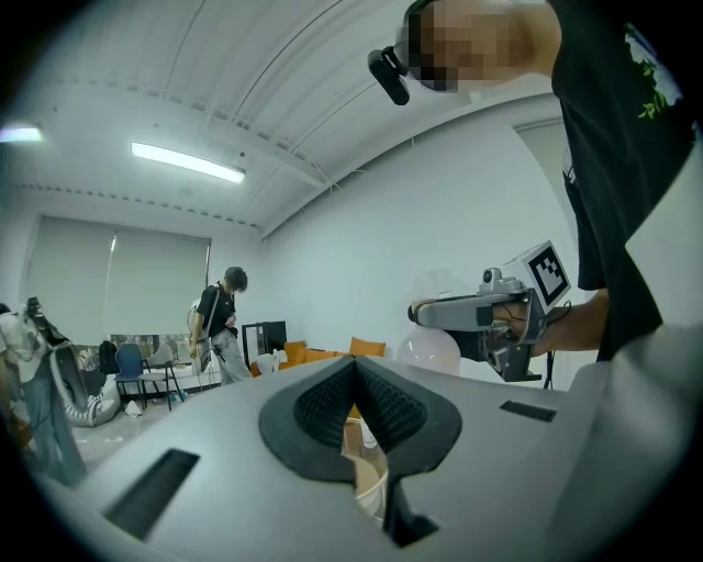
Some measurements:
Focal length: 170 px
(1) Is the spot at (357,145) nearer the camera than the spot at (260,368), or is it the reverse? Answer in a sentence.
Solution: The spot at (357,145) is closest.
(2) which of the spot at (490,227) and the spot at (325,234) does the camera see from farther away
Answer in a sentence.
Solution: I think the spot at (325,234).
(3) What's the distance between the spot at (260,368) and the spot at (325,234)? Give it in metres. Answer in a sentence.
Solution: That's roughly 2.13 meters.
